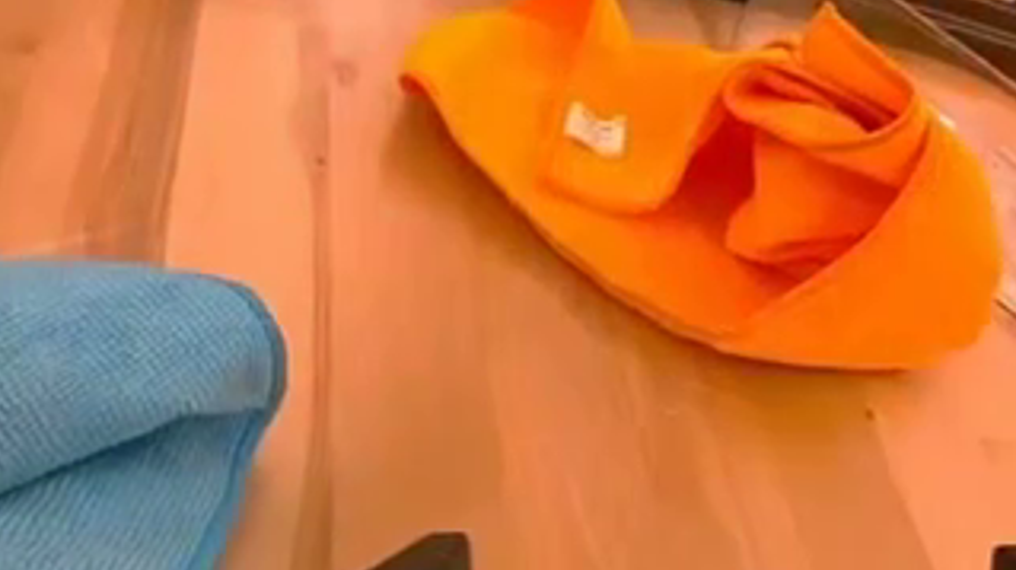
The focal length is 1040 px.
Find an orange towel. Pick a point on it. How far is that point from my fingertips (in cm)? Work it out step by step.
Where the fingertips would meet: pixel (744, 569), depth ≈ 10.9 cm
Orange towel: pixel (750, 183), depth ≈ 37.6 cm
Forward = object depth − fingertip depth = 37.6 − 10.9 = 26.7 cm
Right of the fingertips ≈ 2.8 cm
Down from the fingertips ≈ -9.5 cm
Straight-line distance = √(forward² + right² + down²) = √(26.7² + 2.8² + (-9.5)²) = 28.5 cm
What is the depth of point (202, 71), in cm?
35.5
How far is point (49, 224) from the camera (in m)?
0.288
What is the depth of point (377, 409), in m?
0.288
